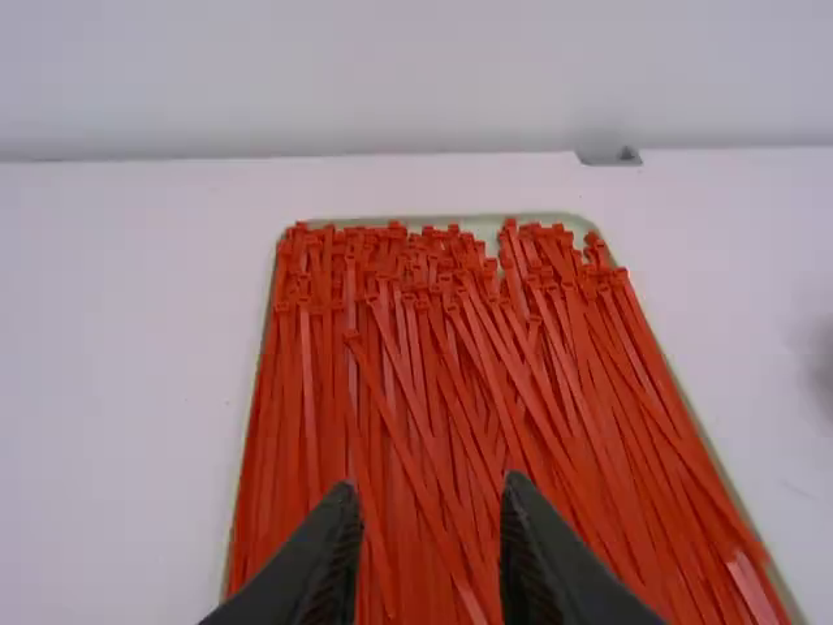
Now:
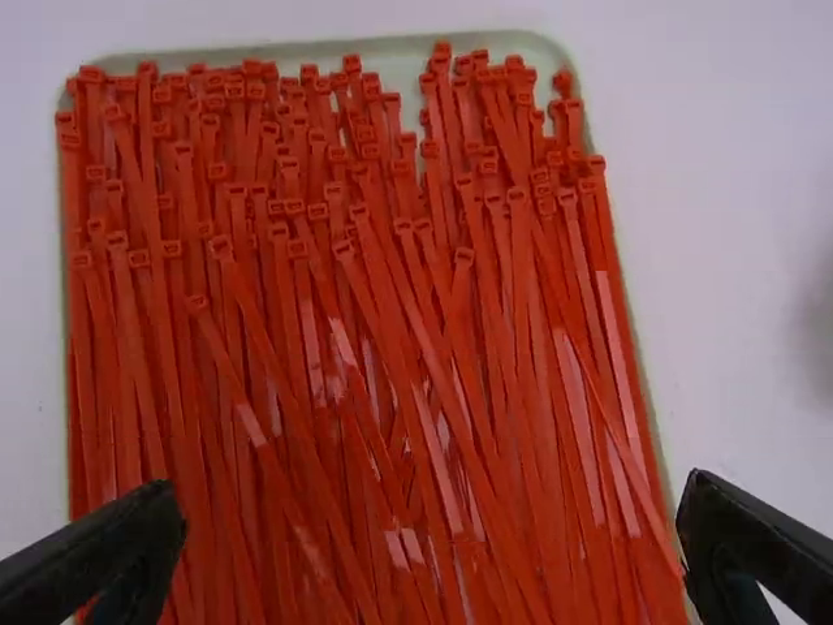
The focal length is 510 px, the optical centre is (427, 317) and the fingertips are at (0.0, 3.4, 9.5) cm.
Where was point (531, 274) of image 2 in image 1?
[584, 329]
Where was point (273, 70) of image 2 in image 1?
[405, 230]
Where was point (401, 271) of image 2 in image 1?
[491, 325]
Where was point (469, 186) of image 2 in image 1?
[535, 282]
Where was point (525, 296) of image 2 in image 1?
[581, 342]
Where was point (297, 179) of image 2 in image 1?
[420, 274]
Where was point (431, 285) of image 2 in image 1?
[513, 334]
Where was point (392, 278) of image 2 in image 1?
[485, 328]
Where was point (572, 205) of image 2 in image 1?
[607, 293]
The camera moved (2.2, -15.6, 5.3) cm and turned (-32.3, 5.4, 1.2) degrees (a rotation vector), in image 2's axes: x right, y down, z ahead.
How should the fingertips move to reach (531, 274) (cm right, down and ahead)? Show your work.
Match in image 1: (584, 329)
Lens distortion: small
Corrected for the turn = (584, 329) rotated by (32.3, -5.4, -1.2) degrees = (550, 12)
Disparity in y = 12 - 274 = -262 px
Pixels from centre = 12 - 317 = -305 px
Depth = (focal length × move down - pixels from centre × move ahead) / disparity = (510 × (-15.6) - (-305) × 5.3) / (-262) = (-7956 - (-1616.5)) / (-262) = -6339.5 / (-262) = 24.2 cm
Right of the camera = (x - centre x) × depth / focal length = (531 - 427) × 24.2 / 510 = 4.9 cm
Down from the camera = (y - centre y) × depth / focal length = (274 - 317) × 24.2 / 510 = -2.0 cm
Offset = (right, down, depth) - fingertips = (4.9, -2.0, 24.2) - (0.0, 3.4, 9.5) = (4.9, -5.4, 14.7) cm
Between the fingers? no
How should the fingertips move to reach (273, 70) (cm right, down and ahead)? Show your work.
Match in image 1: (405, 230)
Lens distortion: small
Corrected for the turn = (405, 230) rotated by (32.3, -5.4, -1.2) degrees = (333, -144)
Disparity in y = -144 - 70 = -214 px
Pixels from centre = -144 - 317 = -461 px
Depth = (focal length × move down - pixels from centre × move ahead) / disparity = (510 × (-15.6) - (-461) × 5.3) / (-214) = (-7956 - (-2443.3)) / (-214) = -5512.7 / (-214) = 25.8 cm
Right of the camera ≈ -7.9 cm
Down from the camera ≈ -12.6 cm
Offset = (right, down, depth) - fingertips = (-7.9, -12.6, 25.8) - (0.0, 3.4, 9.5) = (-7.9, -16.0, 16.3) cm
Between the fingers? no
